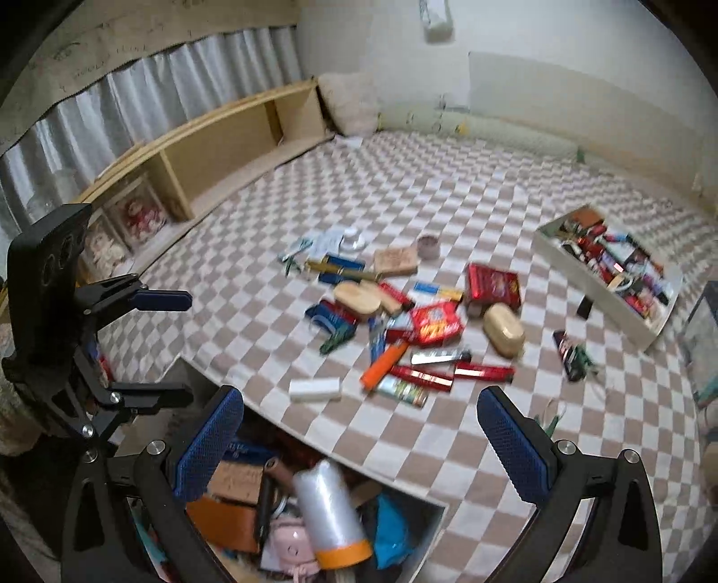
Query: Estimate the distance between the camera and the spot at pixel column 465, row 428.
Result: About 28.3cm.
Query: Estimate the distance between the camera and the spot at pixel column 311, row 528.
Result: About 15.5cm.
Query: Estimate the distance between the camera and the spot at pixel column 236, row 291.
Result: About 49.9cm.
Query: Estimate the distance between the camera and the spot at pixel column 240, row 198.
Result: About 76.3cm.
